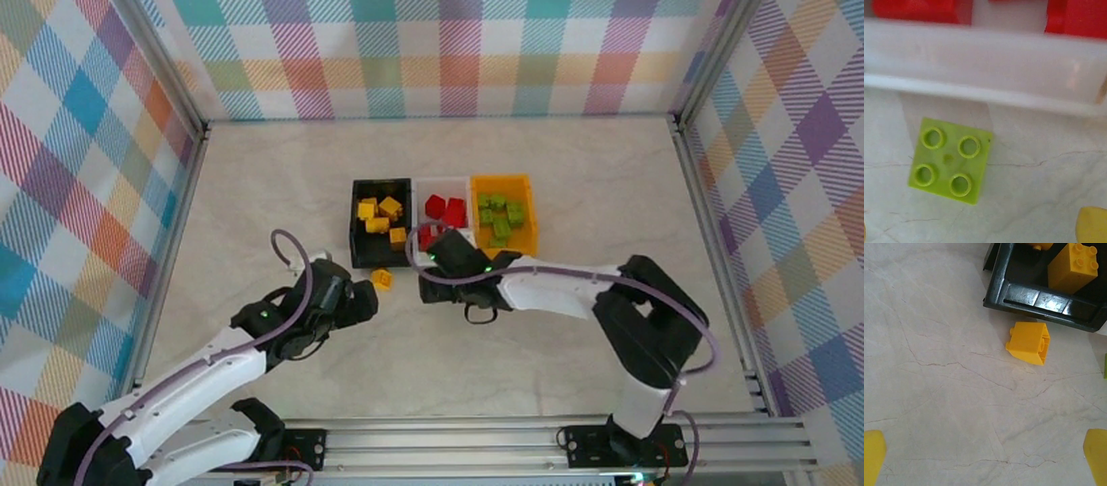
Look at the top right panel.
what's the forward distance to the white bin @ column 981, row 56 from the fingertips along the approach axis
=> 21 mm
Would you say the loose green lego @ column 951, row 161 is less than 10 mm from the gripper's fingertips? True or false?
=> false
